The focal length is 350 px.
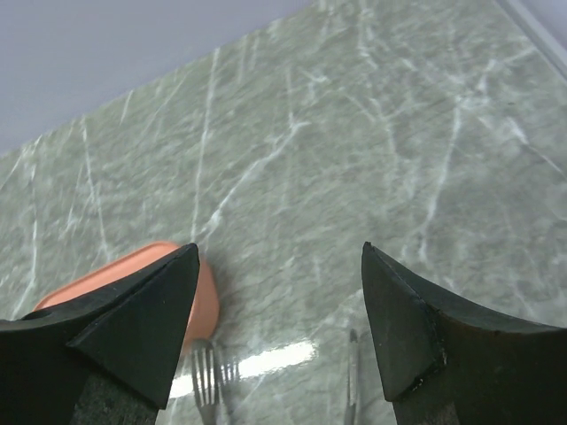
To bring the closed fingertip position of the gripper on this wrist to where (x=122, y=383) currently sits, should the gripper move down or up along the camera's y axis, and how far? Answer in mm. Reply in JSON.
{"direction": "down", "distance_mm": 24}

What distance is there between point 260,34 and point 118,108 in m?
0.241

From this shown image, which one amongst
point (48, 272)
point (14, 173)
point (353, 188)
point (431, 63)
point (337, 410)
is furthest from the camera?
point (14, 173)

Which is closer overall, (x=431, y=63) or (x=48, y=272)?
(x=431, y=63)

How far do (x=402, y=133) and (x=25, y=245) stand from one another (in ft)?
1.658

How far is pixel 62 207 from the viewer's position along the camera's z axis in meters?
0.475

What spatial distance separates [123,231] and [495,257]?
395 millimetres

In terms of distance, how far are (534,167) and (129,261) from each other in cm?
38.0

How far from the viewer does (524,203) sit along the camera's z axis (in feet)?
0.953

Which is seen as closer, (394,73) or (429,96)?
(429,96)

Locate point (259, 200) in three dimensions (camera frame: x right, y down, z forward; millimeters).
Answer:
(-33, -11, 376)

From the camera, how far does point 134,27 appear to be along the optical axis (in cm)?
45.4

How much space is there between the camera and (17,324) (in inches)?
2.72

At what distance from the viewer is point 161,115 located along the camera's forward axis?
48.5cm

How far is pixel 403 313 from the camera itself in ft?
0.305

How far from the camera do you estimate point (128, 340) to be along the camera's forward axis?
0.288 feet

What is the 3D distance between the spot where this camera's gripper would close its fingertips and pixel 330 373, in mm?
184

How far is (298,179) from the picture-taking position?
0.371 metres

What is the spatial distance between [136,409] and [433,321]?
0.080 meters

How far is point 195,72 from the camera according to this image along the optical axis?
1.634 feet

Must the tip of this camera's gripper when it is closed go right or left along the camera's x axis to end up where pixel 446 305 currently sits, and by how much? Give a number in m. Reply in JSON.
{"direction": "right", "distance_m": 0.043}

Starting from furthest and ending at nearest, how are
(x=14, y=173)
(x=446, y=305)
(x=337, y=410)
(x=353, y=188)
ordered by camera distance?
(x=14, y=173), (x=353, y=188), (x=337, y=410), (x=446, y=305)

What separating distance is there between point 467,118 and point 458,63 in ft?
0.236

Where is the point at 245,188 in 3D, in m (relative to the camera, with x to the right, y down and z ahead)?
(-0.049, -0.025, 0.389)

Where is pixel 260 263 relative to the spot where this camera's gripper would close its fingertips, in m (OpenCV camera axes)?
(-0.025, 0.034, 0.197)

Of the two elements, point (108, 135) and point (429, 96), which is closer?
point (429, 96)

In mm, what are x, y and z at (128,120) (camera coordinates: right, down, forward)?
(-235, -131, 503)
